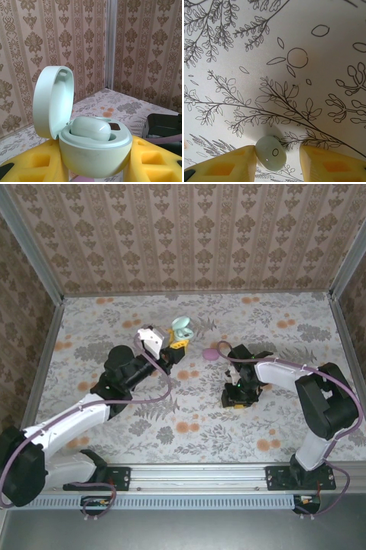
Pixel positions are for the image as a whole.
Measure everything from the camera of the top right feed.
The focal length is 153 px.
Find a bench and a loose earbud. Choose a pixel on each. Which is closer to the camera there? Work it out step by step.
Bench: at (327, 58), depth ~ 6.1 cm
Loose earbud: at (270, 152), depth ~ 8.8 cm
Compare the depths: 6.1 < 8.8
Answer: bench
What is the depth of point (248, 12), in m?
0.062
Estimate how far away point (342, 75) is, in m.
0.063
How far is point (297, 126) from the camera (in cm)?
8.3
